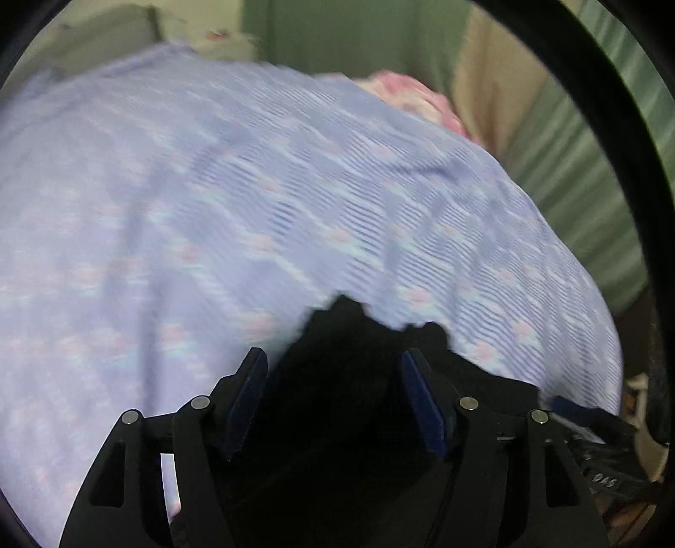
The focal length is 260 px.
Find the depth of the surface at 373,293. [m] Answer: 0.201 m.
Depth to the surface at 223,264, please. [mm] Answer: 187 mm.
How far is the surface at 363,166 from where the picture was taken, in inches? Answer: 10.4 in.
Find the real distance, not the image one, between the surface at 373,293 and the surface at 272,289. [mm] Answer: 76 mm.
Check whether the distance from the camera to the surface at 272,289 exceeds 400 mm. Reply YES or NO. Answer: NO.
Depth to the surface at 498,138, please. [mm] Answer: 699 mm.
